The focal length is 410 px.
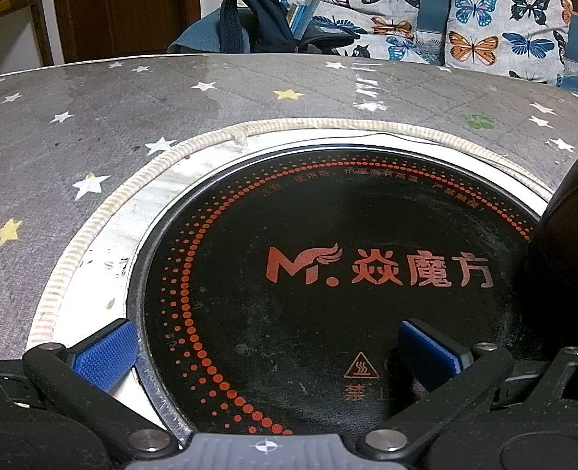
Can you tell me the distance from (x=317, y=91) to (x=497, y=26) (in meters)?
1.514

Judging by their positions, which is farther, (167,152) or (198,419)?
(167,152)

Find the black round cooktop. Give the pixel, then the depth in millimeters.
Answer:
(320,289), 176 millimeters

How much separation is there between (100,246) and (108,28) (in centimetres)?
241.3

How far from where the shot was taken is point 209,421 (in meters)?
0.128

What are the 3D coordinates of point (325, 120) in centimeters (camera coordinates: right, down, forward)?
(2.8, -8.6, 29.7)

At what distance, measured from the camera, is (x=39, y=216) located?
0.204 metres

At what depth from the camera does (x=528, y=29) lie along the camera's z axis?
1.338 metres

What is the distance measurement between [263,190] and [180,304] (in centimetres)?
9.1

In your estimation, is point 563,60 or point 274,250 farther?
point 563,60

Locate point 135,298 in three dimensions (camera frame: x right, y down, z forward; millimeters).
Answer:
(-67, 28, 168)

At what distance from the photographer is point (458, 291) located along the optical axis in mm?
176

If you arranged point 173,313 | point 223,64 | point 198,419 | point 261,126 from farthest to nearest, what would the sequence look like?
point 223,64 > point 261,126 > point 173,313 > point 198,419

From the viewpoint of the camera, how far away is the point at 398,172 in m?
0.251

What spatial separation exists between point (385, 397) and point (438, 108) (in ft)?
0.884

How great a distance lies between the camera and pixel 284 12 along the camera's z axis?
1.068 meters

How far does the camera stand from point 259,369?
0.145 m

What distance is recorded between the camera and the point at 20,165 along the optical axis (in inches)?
9.82
